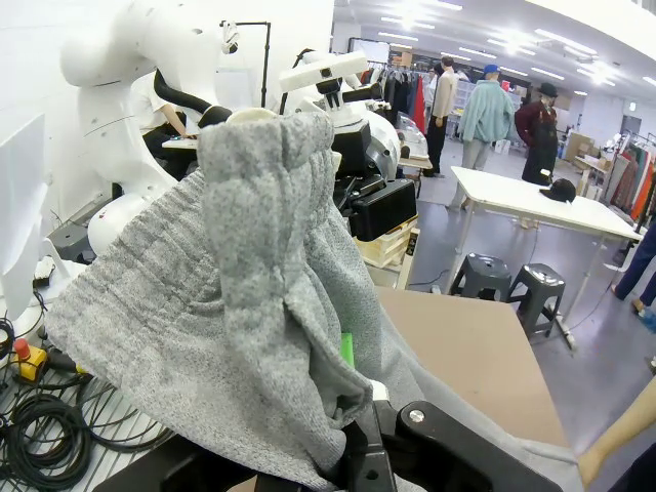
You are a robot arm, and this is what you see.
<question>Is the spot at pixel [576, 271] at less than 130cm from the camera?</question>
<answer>no</answer>
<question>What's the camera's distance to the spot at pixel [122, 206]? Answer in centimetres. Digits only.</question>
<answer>59.7</answer>
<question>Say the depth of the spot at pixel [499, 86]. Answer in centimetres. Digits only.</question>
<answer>323.4</answer>
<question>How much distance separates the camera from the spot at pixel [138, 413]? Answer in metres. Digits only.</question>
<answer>0.642</answer>
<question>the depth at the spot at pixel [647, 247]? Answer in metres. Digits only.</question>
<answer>2.320</answer>
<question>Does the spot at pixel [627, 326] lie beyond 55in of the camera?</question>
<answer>yes</answer>
